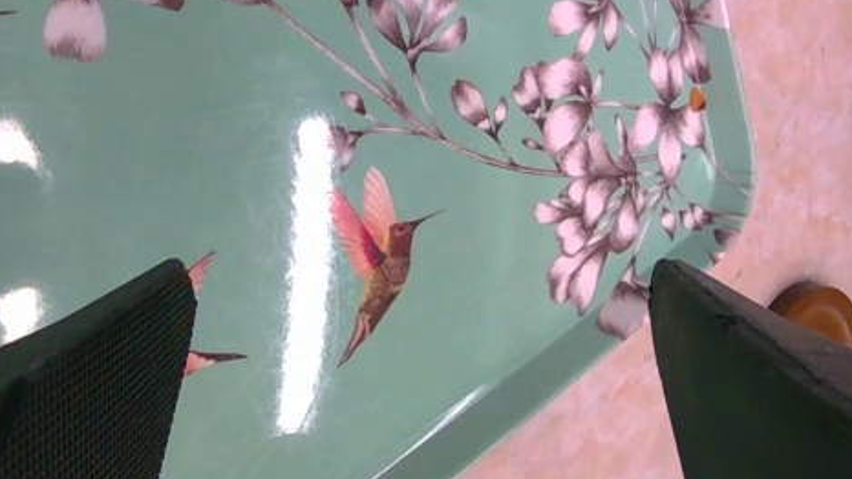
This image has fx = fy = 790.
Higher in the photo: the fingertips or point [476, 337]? The fingertips.
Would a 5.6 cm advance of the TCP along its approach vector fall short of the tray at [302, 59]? Yes.
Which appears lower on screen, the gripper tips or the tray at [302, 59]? The gripper tips.
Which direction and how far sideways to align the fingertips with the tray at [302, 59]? Left by 0.041 m.
